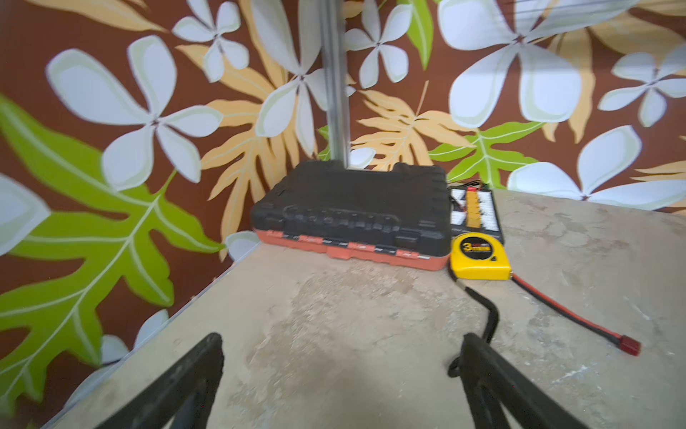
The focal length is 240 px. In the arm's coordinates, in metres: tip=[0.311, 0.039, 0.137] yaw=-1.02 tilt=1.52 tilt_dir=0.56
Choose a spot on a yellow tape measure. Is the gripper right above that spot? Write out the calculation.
Yellow tape measure: at (481, 256)
Going straight down, the gripper lands: below the image
Offset right in the image ≈ 0.155 m
Offset up in the image ≈ 0.156 m
Image right, in the arm's axes = (cos(yaw), sin(yaw)) = (cos(-1.02), sin(-1.02)) = (0.523, -0.852)
Image up, in the arm's axes = (-sin(yaw), cos(yaw)) = (0.852, 0.523)
Move = offset right × image right + offset up × image up = 0.155 × (0.523, -0.852) + 0.156 × (0.852, 0.523) = (0.214, -0.050) m
Target = tip + move = (0.311, 0.039) + (0.214, -0.050) = (0.525, -0.011) m
Length of the move = √(0.214² + (-0.050)²) = 0.220 m
Lined up (within 0.02 m)? 0.220 ≥ 0.02, so no
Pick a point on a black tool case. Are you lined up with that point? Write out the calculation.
Black tool case: at (353, 212)
Going straight down, the gripper lands: below the image
Offset right in the image ≈ 0.014 m
Offset up in the image ≈ 0.207 m
Image right, in the arm's axes = (cos(yaw), sin(yaw)) = (cos(-1.02), sin(-1.02)) = (0.523, -0.852)
Image up, in the arm's axes = (-sin(yaw), cos(yaw)) = (0.852, 0.523)
Move = offset right × image right + offset up × image up = 0.014 × (0.523, -0.852) + 0.207 × (0.852, 0.523) = (0.184, 0.096) m
Target = tip + move = (0.311, 0.039) + (0.184, 0.096) = (0.495, 0.135) m
Length of the move = √(0.184² + 0.096²) = 0.208 m
Lined up (within 0.02 m)? 0.208 ≥ 0.02, so no
